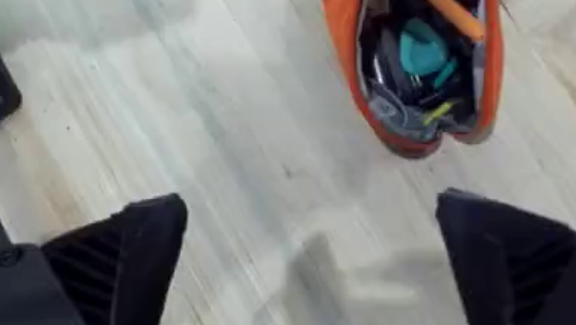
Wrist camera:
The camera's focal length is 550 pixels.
<question>If I'm looking through this camera, how far away is the spot at pixel 532,76, in cm? Reply in plain English.</question>
<answer>The distance from the camera to the spot at pixel 532,76 is 41 cm.</answer>
<question>how far away is the spot at pixel 279,202 from the camera in this shot
[cm] Reply in plain English.</question>
<answer>In this image, the depth of the spot at pixel 279,202 is roughly 45 cm.</answer>
<question>From the camera's point of view, which is nearer: the spot at pixel 464,126 or the spot at pixel 523,315? Reply in plain English.</question>
<answer>Of the spot at pixel 464,126 and the spot at pixel 523,315, the shallower in depth is the spot at pixel 523,315.</answer>
<question>what depth is the spot at pixel 291,154 at
[cm] Reply in plain English.</question>
<answer>The z-distance from the camera to the spot at pixel 291,154 is 45 cm.</answer>
<question>Camera-to-spot at pixel 238,312 range, in cm? Reply in plain English.</question>
<answer>The spot at pixel 238,312 has a depth from the camera of 45 cm.</answer>
<question>21 cm: is the spot at pixel 237,287 farther than that from the camera? True or false?</question>
<answer>true</answer>
